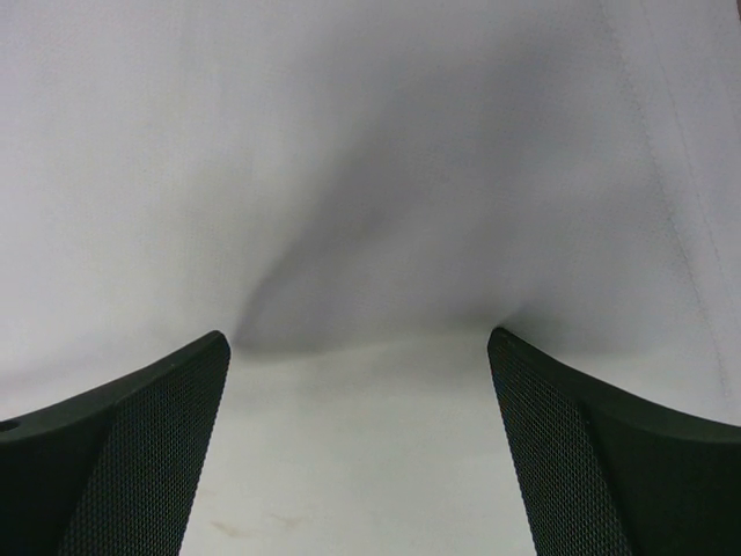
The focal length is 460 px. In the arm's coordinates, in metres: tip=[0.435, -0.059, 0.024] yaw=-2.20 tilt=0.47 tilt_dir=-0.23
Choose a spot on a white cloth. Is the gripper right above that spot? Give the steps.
White cloth: at (286, 174)
Spot straight below the gripper: (360, 327)
Error right in the image ≈ -0.022 m
Error up in the image ≈ 0.052 m
Image right, in the arm's axes = (cos(yaw), sin(yaw)) = (cos(-2.20), sin(-2.20)) = (-0.589, -0.808)
Image up, in the arm's axes = (-sin(yaw), cos(yaw)) = (0.808, -0.589)
Move = error right * image right + error up * image up = -0.022 * (-0.589, -0.808) + 0.052 * (0.808, -0.589) = (0.055, -0.013) m
New position = tip + move = (0.435, -0.059) + (0.055, -0.013) = (0.490, -0.072) m
Length of the move = sqrt(0.055^2 + (-0.013)^2) = 0.057 m
Lined up (within 0.02 m)? 0.057 >= 0.02, so no
